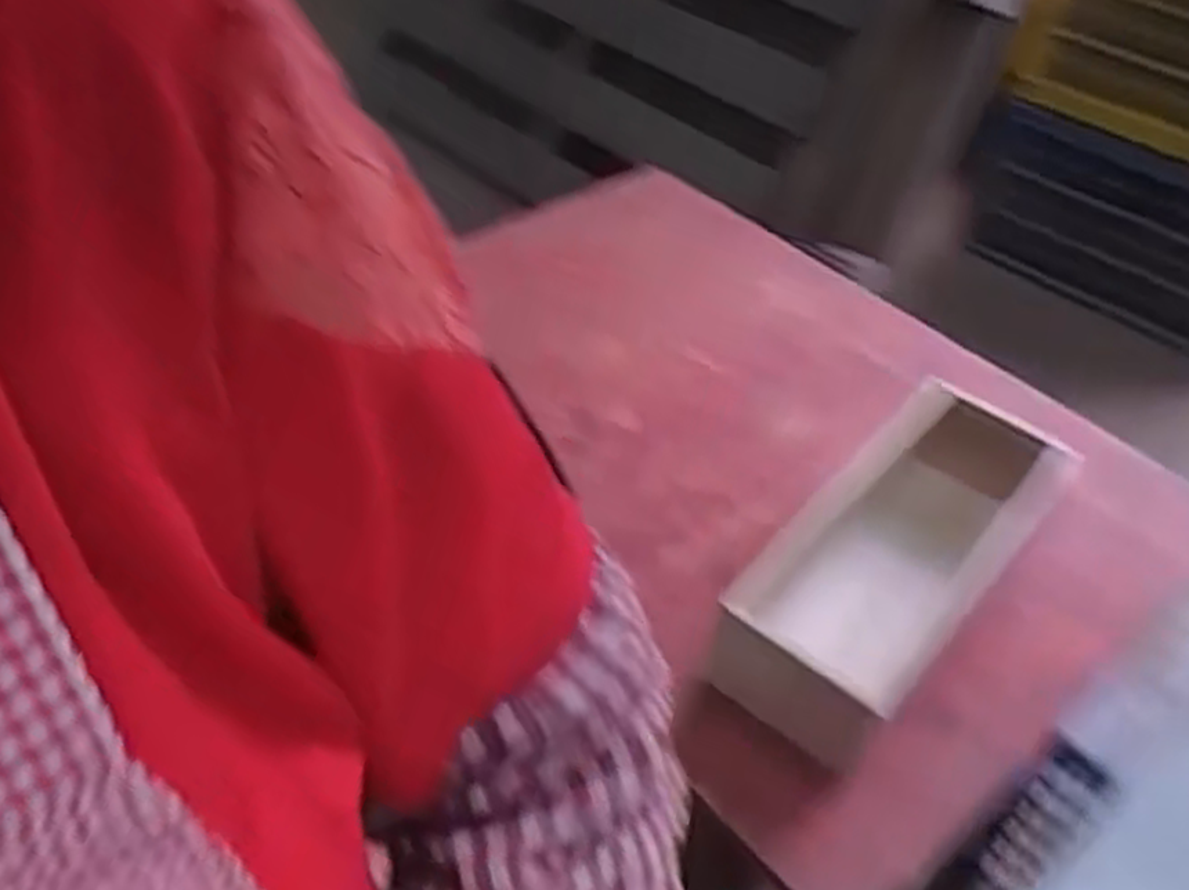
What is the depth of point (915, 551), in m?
0.80
